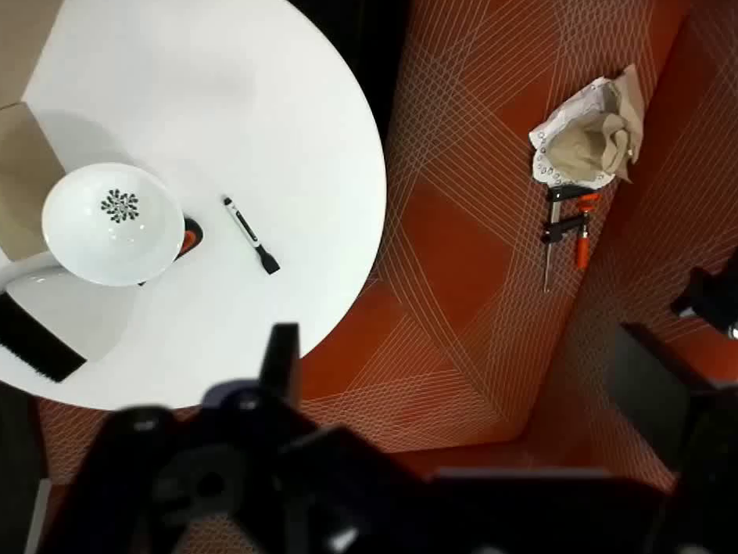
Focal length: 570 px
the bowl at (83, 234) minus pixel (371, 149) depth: -100 mm
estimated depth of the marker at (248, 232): 749 mm
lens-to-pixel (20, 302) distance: 676 mm
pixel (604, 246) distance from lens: 1309 mm
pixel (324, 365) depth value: 1298 mm
